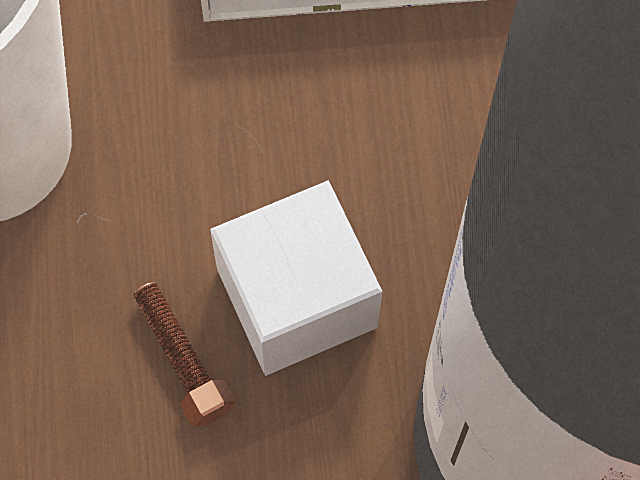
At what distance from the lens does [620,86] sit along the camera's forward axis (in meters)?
0.214

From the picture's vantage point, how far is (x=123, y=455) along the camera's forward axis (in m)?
0.452

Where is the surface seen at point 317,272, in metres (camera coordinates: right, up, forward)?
(-0.001, -0.009, 0.433)

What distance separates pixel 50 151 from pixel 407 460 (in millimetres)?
134

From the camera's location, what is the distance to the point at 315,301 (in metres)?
0.430

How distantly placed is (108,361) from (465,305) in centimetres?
17.6

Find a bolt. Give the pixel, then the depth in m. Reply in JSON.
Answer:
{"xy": [187, 366], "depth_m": 0.451}

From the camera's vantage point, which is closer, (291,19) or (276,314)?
(276,314)

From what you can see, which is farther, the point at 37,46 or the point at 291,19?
the point at 291,19

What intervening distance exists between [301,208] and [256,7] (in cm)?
8.8

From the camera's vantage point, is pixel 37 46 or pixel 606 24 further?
pixel 37 46

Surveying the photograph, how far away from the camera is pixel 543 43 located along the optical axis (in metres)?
0.229

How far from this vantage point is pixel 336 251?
17.13 inches

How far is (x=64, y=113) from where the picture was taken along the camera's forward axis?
1.487ft

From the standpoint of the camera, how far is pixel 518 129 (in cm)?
23.3

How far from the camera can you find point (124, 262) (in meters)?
0.472

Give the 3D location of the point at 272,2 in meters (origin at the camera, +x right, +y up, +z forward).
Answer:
(-0.015, 0.074, 0.496)

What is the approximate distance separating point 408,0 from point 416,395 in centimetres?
12.8
